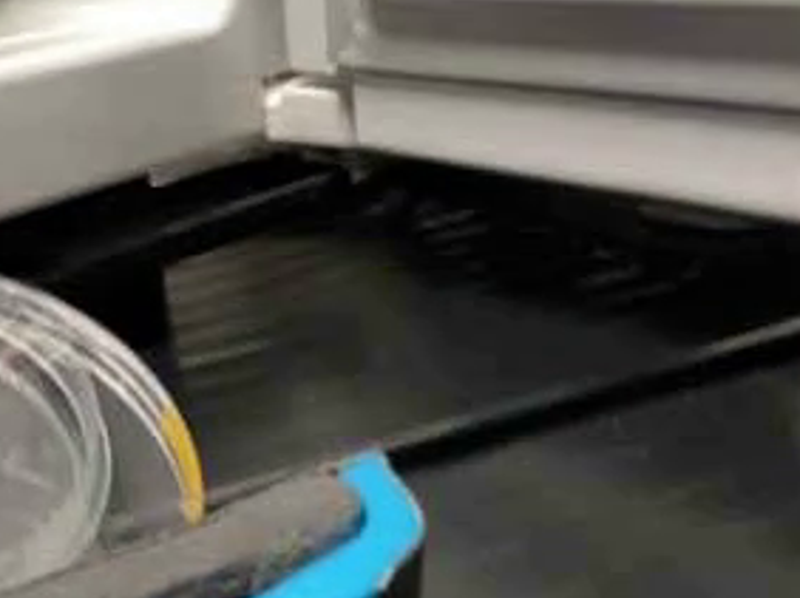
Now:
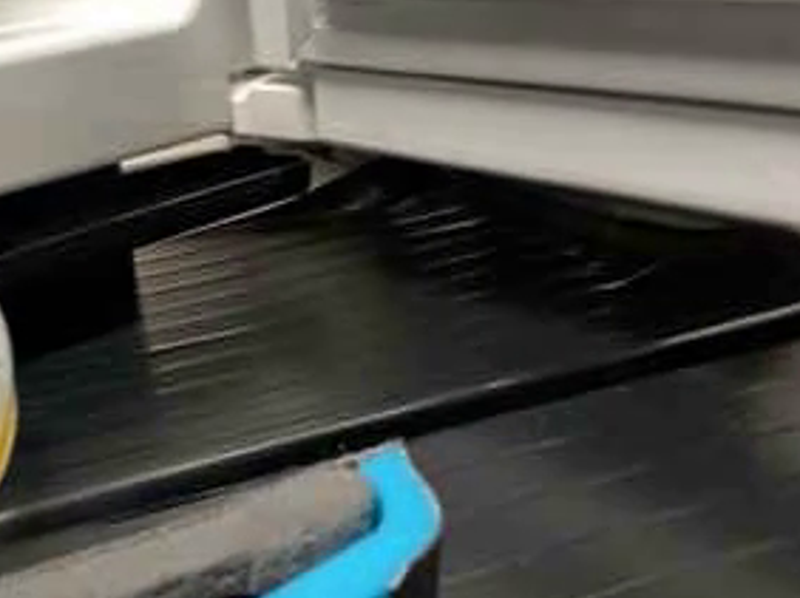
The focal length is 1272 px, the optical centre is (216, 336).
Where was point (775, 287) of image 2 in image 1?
out of view
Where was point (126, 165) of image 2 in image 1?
[157, 174]
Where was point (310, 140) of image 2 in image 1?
[348, 146]
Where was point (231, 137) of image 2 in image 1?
[265, 143]
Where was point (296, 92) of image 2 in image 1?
[332, 96]
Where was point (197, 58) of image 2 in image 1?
[230, 62]
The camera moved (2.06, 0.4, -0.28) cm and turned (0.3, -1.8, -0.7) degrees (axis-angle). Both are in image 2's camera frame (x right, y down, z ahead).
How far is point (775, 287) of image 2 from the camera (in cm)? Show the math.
In image 1: out of view, so can't triangulate
Estimated depth: about 29.6 cm
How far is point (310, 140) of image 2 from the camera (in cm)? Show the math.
In image 1: (348, 146)
Lens distortion: small
Without the rotation = (348, 146) rotated by (-0.3, 1.8, 0.7) degrees = (391, 154)
Shift in x = 391 - 310 = 81 px
Pixels from centre = 391 - 216 = 175 px
Depth = (focal length * move right - pixels from centre * move ahead) / shift = (1272 * 2.06 - 175 * (-0.28)) / 81 = (2620.32 - (-49)) / 81 = 2669.32 / 81 = 33.0 cm
